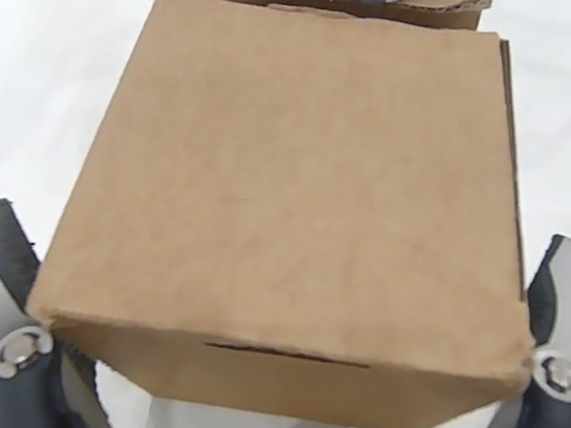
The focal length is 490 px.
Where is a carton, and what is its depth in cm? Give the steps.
Pixel: (291, 220)
Opposite edges: (82, 168), (518, 218)
Span in pixels = √((518 − 82)² + (218 − 168)²) = 439 px
Actual span ≈ 8.2 cm
Distance = focal length × actual span ÷ span in pixels = 490 × 8.2 ÷ 439 = 9.2 cm
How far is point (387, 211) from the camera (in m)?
0.087
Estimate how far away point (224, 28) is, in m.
0.110
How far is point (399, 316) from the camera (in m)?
0.079
